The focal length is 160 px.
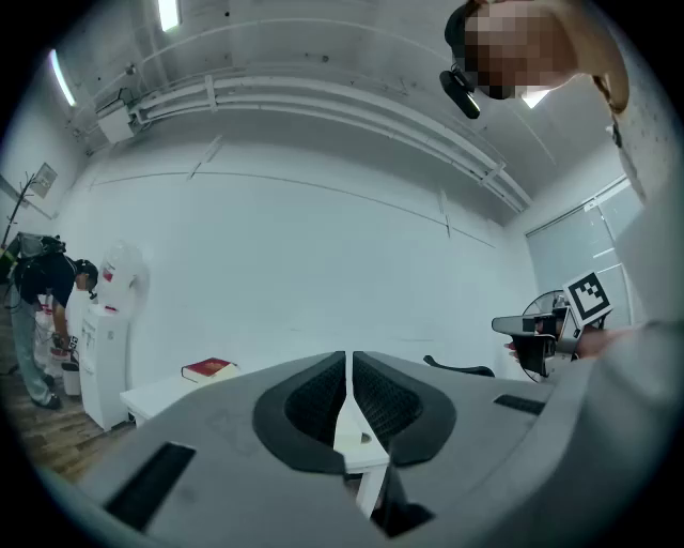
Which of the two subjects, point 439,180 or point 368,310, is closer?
point 368,310

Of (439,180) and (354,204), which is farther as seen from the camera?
(439,180)

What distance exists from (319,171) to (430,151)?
3.685ft

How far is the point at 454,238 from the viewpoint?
1428 millimetres

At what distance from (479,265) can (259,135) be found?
2697 mm

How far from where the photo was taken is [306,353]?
0.845m

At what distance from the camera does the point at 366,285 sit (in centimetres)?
105.5

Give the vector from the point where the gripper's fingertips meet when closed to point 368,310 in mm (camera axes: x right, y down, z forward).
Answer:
(142, 188, 896)

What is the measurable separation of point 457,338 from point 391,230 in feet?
3.411

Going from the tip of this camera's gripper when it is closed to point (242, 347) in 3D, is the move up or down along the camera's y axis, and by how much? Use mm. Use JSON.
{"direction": "down", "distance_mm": 363}

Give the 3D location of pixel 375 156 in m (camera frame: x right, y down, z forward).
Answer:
(0.337, -1.268, 1.517)

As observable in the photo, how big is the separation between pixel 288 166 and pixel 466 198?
2172mm

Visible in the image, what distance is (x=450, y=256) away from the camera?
1334 millimetres

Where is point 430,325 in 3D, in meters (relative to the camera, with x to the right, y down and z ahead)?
(0.630, 0.389, 1.077)

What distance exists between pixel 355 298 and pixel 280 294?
1.506ft

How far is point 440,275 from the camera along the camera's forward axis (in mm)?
1237

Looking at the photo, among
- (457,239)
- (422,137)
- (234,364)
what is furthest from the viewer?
(457,239)

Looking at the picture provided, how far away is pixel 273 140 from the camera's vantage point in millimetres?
1270

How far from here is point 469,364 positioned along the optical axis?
105.4 centimetres

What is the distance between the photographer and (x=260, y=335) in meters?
0.813

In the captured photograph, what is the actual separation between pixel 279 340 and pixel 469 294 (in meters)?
1.592

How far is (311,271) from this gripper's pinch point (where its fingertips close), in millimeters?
914

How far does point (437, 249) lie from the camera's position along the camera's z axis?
4.313 feet

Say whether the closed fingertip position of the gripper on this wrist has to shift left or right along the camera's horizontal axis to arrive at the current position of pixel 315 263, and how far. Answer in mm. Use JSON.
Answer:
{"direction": "left", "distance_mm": 192}

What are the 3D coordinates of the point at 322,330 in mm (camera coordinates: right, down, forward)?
(-131, 334, 907)

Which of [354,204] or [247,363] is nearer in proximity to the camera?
[247,363]

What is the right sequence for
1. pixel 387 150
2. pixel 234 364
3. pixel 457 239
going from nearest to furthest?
1. pixel 234 364
2. pixel 457 239
3. pixel 387 150
